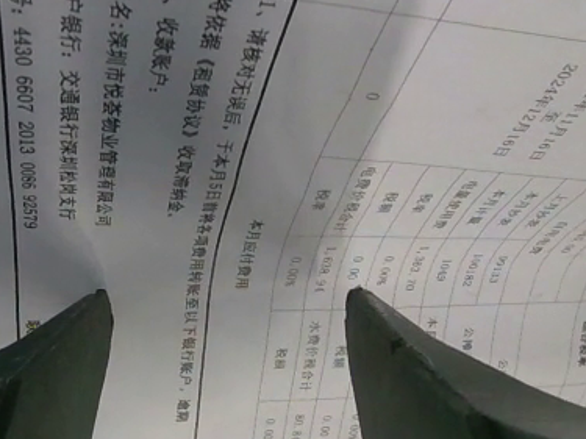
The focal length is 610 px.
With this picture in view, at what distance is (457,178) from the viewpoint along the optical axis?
0.173 meters

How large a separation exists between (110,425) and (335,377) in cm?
6.8

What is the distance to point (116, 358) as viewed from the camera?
15.9cm

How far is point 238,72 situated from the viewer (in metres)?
0.138

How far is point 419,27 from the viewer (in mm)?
147

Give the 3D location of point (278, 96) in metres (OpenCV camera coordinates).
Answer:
(-0.004, -0.029, 0.144)

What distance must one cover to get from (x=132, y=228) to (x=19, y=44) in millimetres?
51

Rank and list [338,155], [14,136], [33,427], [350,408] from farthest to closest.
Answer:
[350,408] > [338,155] > [14,136] > [33,427]

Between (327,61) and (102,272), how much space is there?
0.077 meters

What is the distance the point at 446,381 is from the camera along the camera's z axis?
9.0 centimetres

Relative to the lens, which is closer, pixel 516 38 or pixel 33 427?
pixel 33 427

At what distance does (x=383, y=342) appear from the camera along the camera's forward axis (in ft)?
0.377

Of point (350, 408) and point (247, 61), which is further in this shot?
point (350, 408)

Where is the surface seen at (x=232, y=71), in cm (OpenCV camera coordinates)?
(-1.4, -3.3, 13.7)

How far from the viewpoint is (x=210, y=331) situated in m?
0.168

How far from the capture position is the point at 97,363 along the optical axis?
0.136 m

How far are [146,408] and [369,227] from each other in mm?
81

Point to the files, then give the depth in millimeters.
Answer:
[194, 88], 137 millimeters
